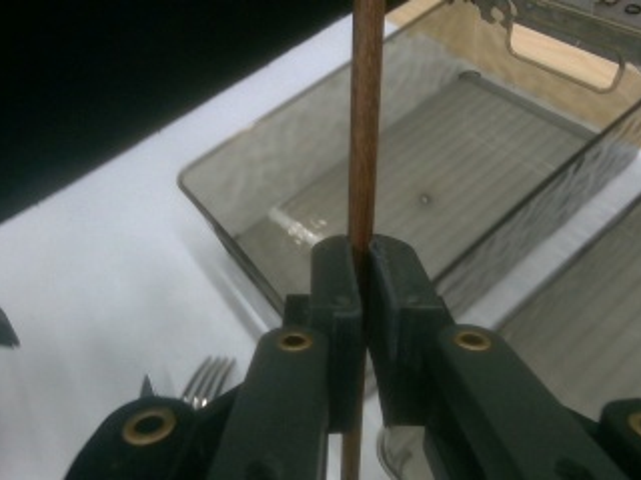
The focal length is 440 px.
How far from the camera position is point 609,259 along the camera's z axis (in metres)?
0.256

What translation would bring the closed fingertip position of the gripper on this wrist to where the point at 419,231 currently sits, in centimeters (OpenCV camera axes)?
(5.8, -1.3, 17.9)

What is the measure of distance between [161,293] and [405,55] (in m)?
0.245

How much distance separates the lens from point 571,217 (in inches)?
10.91

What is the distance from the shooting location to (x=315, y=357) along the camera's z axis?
0.209 feet

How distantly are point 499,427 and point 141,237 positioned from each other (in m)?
0.329

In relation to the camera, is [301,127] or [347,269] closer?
[347,269]

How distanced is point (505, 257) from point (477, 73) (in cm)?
19.8

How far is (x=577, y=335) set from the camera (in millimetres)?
236

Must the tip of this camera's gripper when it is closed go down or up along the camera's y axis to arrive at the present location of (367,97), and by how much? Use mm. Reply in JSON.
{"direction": "up", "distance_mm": 35}

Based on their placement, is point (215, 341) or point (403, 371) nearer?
point (403, 371)

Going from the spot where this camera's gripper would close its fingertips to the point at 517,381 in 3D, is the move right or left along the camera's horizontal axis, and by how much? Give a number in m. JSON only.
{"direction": "right", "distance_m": 0.018}

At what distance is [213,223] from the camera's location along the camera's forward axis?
0.231 m

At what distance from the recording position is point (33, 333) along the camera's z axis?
307 mm

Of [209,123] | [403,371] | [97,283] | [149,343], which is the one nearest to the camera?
[403,371]

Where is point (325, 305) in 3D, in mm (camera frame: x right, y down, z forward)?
(1, 11, 73)

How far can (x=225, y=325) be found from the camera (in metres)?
0.282

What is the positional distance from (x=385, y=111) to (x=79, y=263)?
0.869ft

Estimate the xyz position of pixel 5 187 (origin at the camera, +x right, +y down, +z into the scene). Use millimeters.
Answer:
(-686, -116, 940)

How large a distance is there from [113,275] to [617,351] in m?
0.326

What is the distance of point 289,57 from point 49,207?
0.857 feet

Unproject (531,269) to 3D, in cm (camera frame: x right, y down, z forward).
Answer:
(12.8, 1.8, 26.3)

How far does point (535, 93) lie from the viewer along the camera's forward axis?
1.099 ft

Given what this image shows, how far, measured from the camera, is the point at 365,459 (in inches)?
8.84

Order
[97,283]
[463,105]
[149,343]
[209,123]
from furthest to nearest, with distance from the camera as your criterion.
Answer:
1. [209,123]
2. [463,105]
3. [97,283]
4. [149,343]

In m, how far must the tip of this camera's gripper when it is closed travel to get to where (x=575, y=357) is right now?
0.182
